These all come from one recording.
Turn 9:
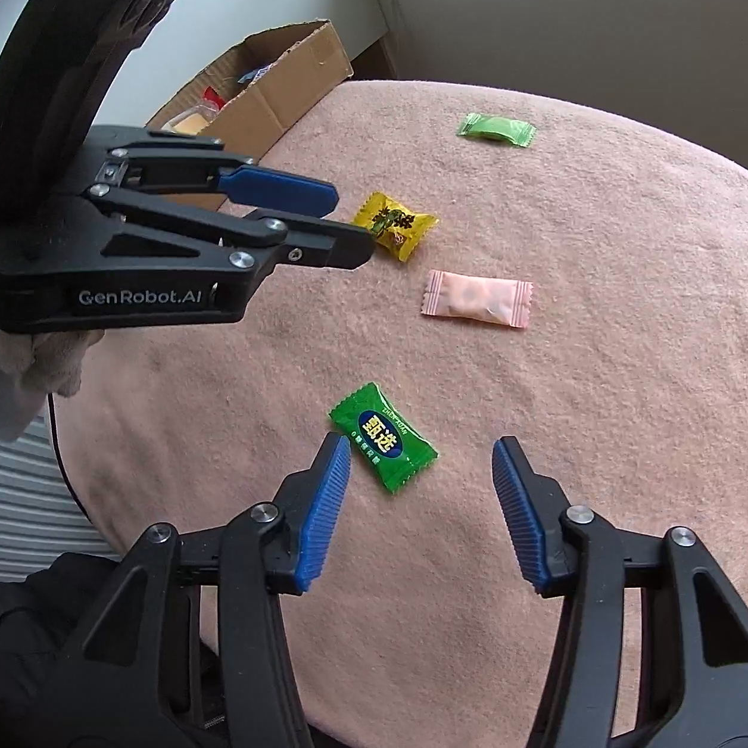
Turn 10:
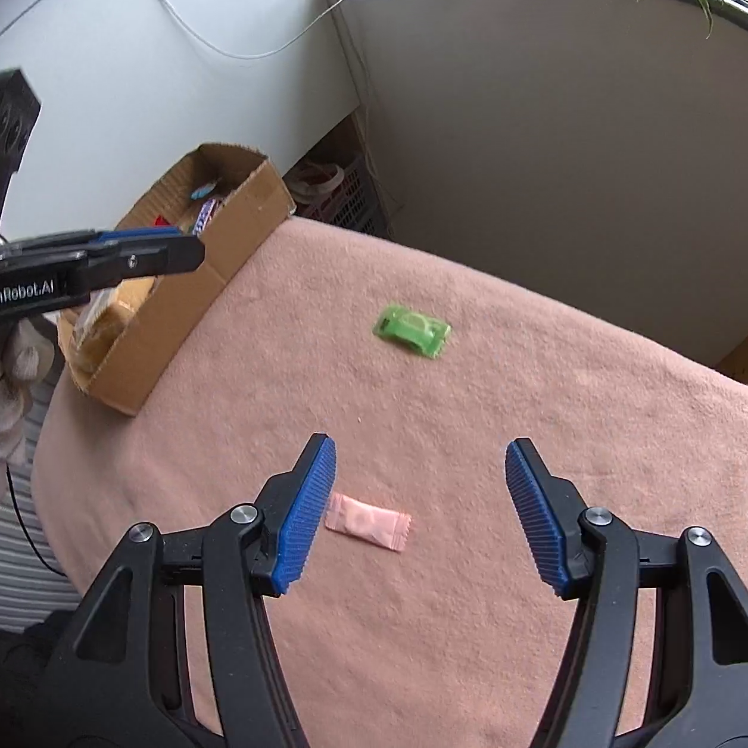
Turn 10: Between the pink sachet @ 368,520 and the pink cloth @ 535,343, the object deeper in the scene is the pink cloth.
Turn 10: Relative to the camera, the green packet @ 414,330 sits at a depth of 0.24 metres.
